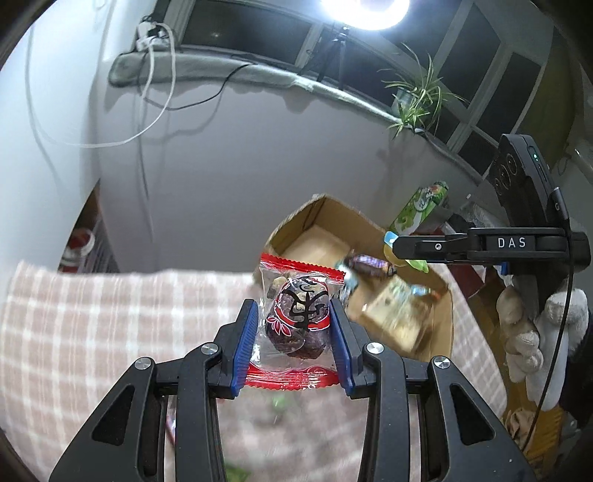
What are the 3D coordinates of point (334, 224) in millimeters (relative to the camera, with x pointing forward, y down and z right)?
(357, -35, 66)

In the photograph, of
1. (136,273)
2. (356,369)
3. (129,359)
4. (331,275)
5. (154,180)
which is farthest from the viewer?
(136,273)

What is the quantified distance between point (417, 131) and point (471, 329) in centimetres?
60.9

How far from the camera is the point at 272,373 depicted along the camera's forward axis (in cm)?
9.5

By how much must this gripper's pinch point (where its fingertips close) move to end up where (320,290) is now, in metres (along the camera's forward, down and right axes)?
(-0.016, -0.012, 0.015)

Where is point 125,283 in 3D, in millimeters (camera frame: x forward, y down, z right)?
(195, 40, -180)

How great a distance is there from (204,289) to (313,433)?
0.19 metres

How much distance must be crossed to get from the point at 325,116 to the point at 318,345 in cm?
56.7

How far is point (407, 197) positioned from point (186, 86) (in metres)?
0.87

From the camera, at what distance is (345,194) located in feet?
2.46

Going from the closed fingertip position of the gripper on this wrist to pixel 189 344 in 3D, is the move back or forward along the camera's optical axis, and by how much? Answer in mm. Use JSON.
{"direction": "forward", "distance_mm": 58}

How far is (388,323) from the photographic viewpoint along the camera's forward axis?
0.24 metres

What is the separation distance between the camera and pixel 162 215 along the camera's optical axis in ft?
1.98

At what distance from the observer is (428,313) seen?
0.893 ft

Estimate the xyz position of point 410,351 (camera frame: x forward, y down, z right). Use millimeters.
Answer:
(222, 124, 139)

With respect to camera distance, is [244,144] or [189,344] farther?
[244,144]

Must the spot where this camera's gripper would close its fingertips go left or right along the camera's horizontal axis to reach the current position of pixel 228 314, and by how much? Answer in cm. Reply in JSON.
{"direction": "left", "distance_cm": 6.7}

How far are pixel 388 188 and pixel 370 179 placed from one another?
108 millimetres

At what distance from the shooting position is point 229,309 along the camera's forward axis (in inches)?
9.06

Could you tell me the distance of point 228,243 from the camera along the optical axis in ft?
2.54

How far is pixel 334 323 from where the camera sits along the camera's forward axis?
0.10 meters

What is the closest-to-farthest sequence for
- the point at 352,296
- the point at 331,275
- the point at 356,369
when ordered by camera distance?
the point at 356,369
the point at 331,275
the point at 352,296

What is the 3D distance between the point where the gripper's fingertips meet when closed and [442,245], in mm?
119

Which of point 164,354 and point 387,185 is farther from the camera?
point 387,185

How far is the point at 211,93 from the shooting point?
398 mm

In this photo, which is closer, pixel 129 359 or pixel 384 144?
pixel 129 359

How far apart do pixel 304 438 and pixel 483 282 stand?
2.839 feet
